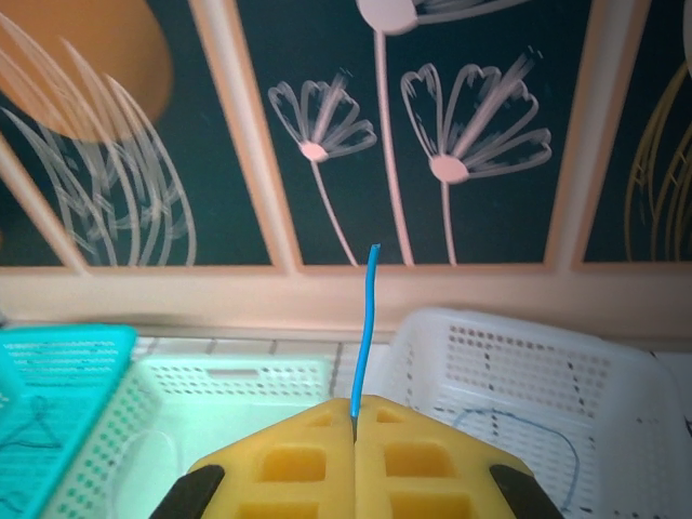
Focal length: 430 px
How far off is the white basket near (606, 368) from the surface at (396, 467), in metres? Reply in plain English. Looks like 0.446 metres.
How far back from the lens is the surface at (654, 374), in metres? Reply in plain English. Somewhere near 0.394 metres.
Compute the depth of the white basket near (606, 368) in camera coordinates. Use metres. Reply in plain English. Maybe 0.429 metres.
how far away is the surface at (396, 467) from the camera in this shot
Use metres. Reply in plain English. Somewhere near 0.071 metres.
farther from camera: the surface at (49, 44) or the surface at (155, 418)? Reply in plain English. My answer is the surface at (155, 418).
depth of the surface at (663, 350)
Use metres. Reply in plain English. I'd estimate 0.540 metres.
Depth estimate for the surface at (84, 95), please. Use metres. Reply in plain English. About 0.473 metres from the camera.
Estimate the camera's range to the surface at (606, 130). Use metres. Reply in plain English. Looks like 0.409 metres.
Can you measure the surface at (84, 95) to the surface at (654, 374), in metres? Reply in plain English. About 0.654 metres.
